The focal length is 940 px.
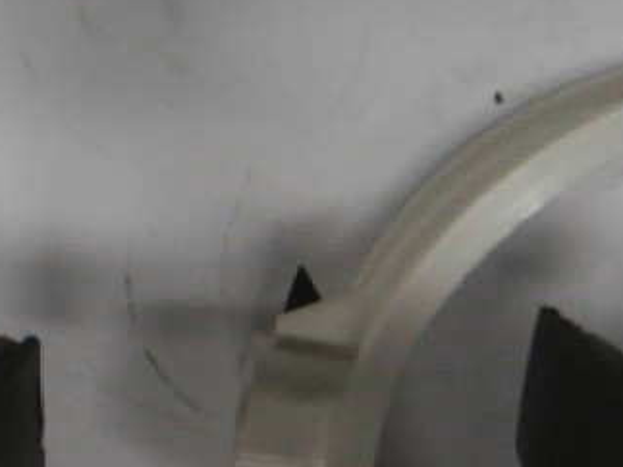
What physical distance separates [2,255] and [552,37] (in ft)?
0.27

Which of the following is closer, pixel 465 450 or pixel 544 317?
pixel 544 317

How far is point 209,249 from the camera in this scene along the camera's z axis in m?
0.14

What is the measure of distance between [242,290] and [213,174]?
0.057 feet

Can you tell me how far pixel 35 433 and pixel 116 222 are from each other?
0.03 metres

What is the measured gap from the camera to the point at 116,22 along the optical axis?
126mm

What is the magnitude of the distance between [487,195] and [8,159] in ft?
0.21

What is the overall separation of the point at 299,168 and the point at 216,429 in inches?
1.61

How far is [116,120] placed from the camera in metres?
0.13

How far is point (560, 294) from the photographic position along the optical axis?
0.464ft

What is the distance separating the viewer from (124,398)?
0.456 ft

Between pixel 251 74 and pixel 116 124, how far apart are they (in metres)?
0.02

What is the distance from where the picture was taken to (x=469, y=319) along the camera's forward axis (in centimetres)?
14.1

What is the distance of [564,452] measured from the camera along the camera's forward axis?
4.51 inches

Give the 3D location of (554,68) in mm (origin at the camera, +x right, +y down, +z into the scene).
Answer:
(34, -23, 133)

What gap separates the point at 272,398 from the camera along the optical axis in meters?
0.13

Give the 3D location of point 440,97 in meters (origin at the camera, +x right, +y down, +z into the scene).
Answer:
(0.018, -0.019, 0.133)

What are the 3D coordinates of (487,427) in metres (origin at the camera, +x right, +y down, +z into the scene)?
(0.026, 0.029, 0.146)

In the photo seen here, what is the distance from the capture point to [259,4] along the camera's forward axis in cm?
12.8
